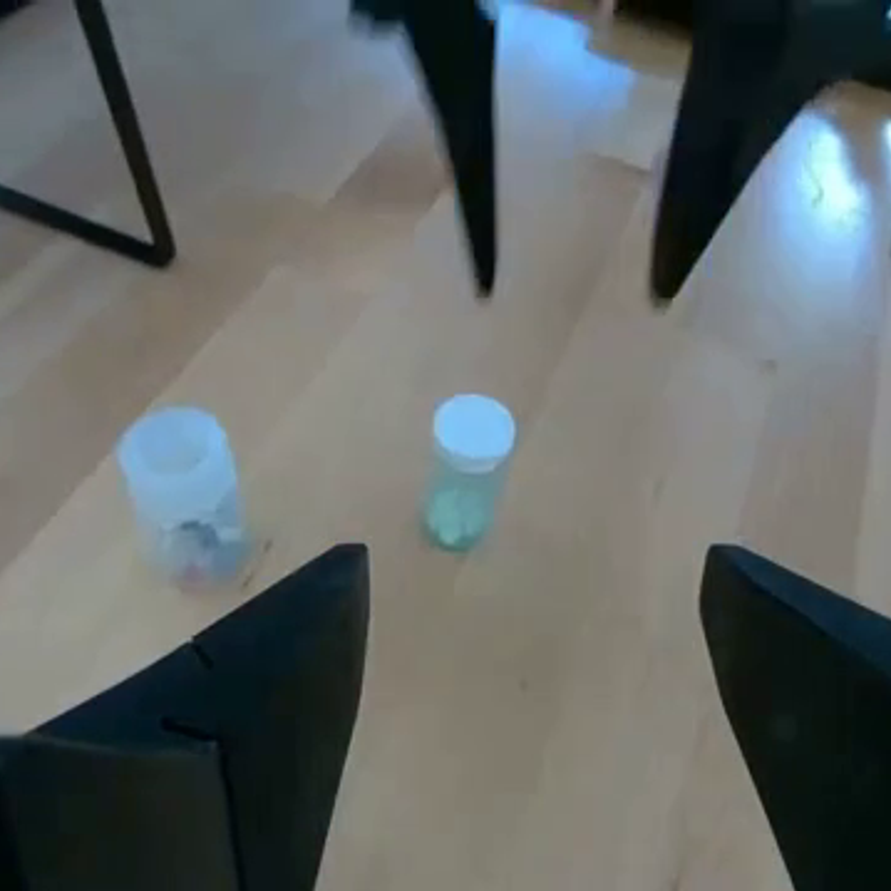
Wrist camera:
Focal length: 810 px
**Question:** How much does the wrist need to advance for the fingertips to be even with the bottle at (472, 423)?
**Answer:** about 147mm

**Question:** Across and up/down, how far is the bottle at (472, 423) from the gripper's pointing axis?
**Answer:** 7mm left, then 22mm down

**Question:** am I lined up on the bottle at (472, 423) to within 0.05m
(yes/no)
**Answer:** yes

